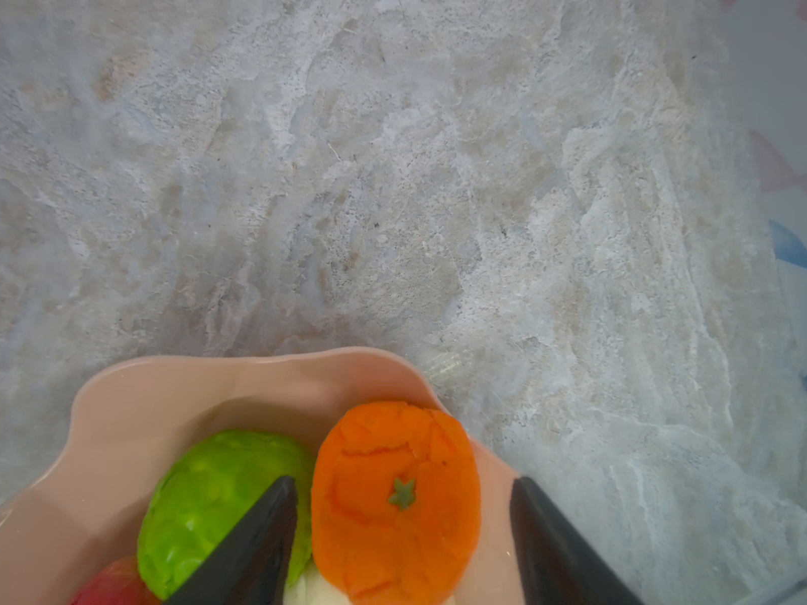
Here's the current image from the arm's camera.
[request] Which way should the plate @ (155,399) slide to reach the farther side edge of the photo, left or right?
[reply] right
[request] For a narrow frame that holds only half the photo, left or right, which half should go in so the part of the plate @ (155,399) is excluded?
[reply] right
